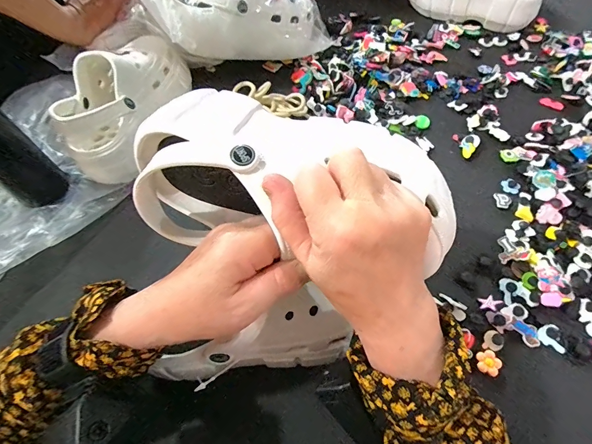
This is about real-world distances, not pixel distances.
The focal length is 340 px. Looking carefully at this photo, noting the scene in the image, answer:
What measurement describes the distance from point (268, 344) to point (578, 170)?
448 mm

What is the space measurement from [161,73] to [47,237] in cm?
27.5

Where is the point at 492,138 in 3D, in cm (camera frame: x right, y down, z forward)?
(29.5, -12.4, 48.0)

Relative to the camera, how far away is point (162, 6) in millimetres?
457

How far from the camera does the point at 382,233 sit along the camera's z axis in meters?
0.175

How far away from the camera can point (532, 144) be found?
18.14 inches

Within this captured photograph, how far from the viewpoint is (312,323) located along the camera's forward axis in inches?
11.55

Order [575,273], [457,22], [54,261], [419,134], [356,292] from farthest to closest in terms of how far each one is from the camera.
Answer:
1. [457,22]
2. [419,134]
3. [54,261]
4. [575,273]
5. [356,292]

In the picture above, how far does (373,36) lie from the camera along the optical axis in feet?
2.058

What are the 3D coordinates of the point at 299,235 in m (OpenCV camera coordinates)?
(0.003, 0.008, 0.203)

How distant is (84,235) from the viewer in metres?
0.459

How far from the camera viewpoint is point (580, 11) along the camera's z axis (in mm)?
789

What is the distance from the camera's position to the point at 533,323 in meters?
0.335

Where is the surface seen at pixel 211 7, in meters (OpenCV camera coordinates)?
(-0.113, -0.295, 0.480)

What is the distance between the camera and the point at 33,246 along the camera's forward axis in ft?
1.397

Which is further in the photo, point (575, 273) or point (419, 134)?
point (419, 134)

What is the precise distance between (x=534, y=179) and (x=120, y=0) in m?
0.717

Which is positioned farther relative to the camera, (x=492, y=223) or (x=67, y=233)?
(x=67, y=233)

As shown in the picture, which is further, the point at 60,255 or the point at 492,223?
the point at 60,255

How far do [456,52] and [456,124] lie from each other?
0.197 metres

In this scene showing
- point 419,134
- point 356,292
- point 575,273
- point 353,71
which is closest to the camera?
point 356,292

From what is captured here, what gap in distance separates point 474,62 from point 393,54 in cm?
14.8

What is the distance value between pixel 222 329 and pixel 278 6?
0.520 meters
